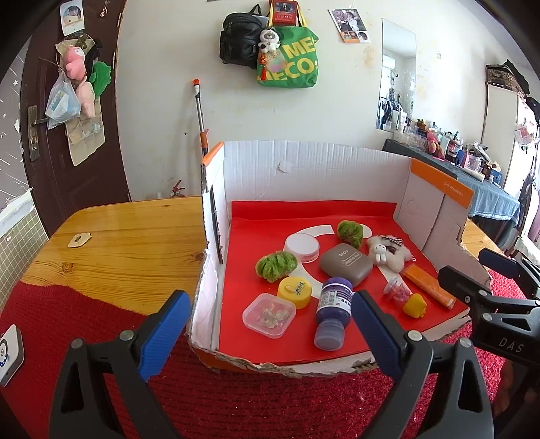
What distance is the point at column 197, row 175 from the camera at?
126.5 centimeters
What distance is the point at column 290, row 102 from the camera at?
102.1 centimeters
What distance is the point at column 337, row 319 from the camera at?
13.2 centimeters
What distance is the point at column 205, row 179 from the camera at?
13.9 centimeters
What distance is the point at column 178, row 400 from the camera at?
9.7 centimeters
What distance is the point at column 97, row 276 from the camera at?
18.5 centimeters
